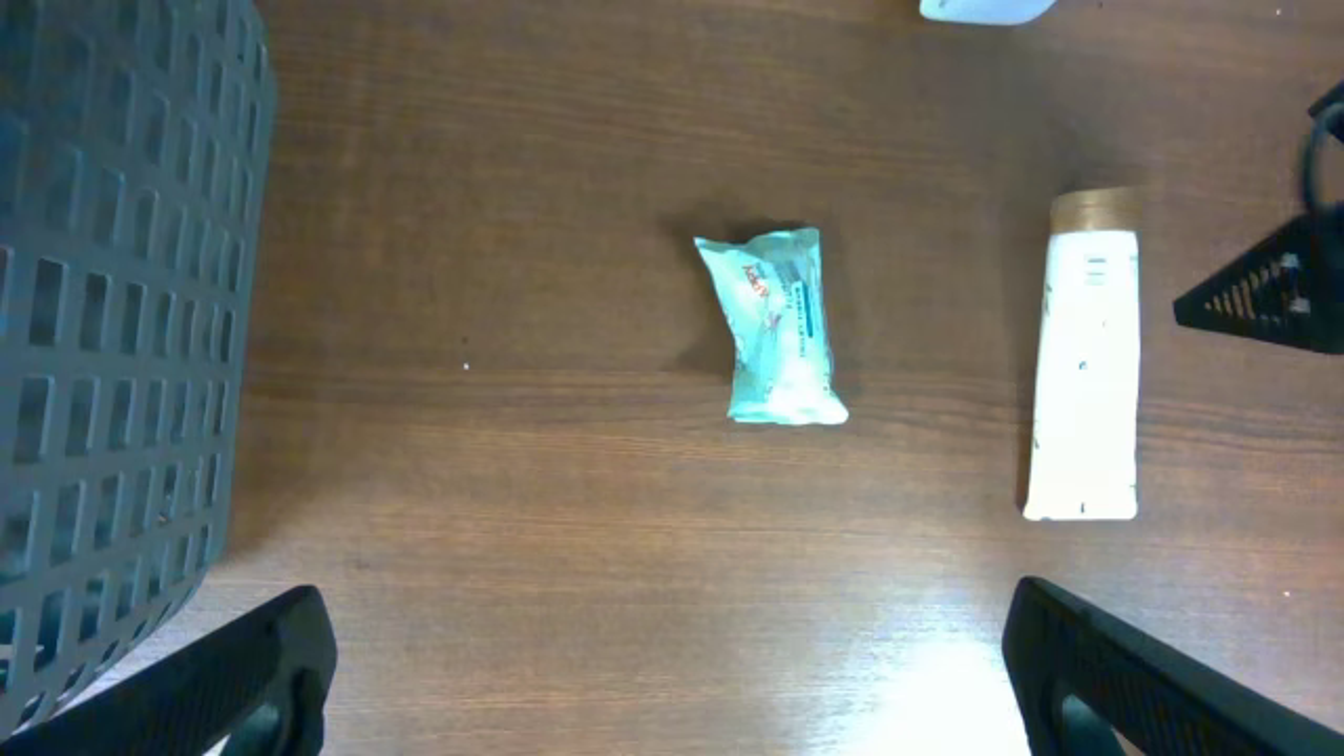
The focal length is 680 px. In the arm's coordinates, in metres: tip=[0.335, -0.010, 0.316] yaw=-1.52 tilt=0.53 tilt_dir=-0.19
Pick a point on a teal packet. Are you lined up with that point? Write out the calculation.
Teal packet: at (767, 269)
Spot straight below the gripper: (601, 463)
Offset right in the picture ~ 0.093 m
Offset up in the picture ~ 0.115 m
Picture right, in the arm's axes = (cos(yaw), sin(yaw)) = (cos(-1.52), sin(-1.52)) = (0.051, -0.999)
Picture up, in the arm's axes = (-sin(yaw), cos(yaw)) = (0.999, 0.051)
Move = offset right * picture right + offset up * picture up = 0.093 * (0.051, -0.999) + 0.115 * (0.999, 0.051) = (0.120, -0.087) m
Target = tip + move = (0.335, -0.010) + (0.120, -0.087) = (0.455, -0.097) m
Distance to move = sqrt(0.120**2 + (-0.087)**2) = 0.148 m
Lined up (within 0.02 m)? 0.148 >= 0.02, so no
